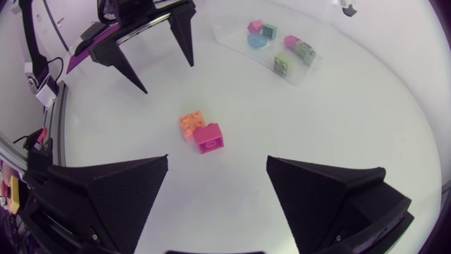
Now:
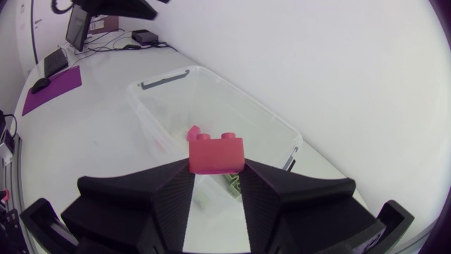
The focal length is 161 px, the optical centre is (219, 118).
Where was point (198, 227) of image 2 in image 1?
[283, 93]
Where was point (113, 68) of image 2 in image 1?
hidden
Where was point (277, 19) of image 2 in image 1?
out of view
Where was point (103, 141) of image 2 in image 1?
[164, 46]
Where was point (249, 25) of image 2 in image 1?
out of view
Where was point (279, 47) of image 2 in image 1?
out of view
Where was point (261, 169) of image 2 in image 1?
on the gripper
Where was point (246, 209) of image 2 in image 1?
on the gripper
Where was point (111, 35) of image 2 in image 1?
out of view
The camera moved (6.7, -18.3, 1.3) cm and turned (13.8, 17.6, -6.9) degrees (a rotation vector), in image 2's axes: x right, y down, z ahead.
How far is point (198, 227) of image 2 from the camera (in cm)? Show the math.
Match in image 1: (283, 93)
Lens distortion: too large to triangulate
Estimated depth ≈ 26.0 cm
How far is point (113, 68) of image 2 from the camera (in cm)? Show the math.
Match in image 1: hidden, so can't triangulate
Estimated depth ≈ 59.9 cm
